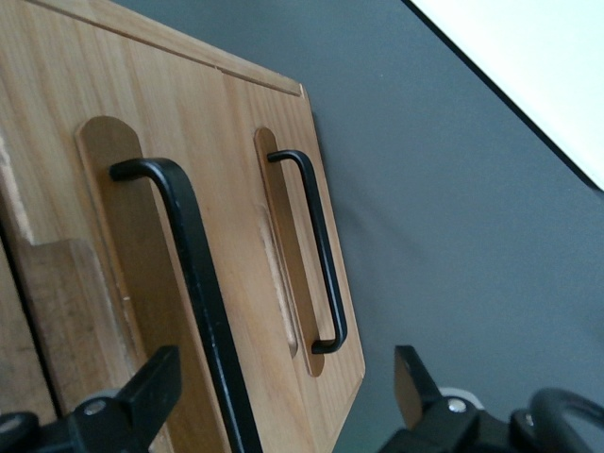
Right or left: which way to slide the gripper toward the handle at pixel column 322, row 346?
Compared with the jaws, the handle at pixel column 322, row 346 is off to the right.
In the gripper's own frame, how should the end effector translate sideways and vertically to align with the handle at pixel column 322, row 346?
To center the handle at pixel column 322, row 346 on the tool axis, the gripper moves 0.022 metres to the right and 0.067 metres down.
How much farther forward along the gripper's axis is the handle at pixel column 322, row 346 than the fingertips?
The gripper's remaining advance to be level with the handle at pixel column 322, row 346 is 0.146 metres.
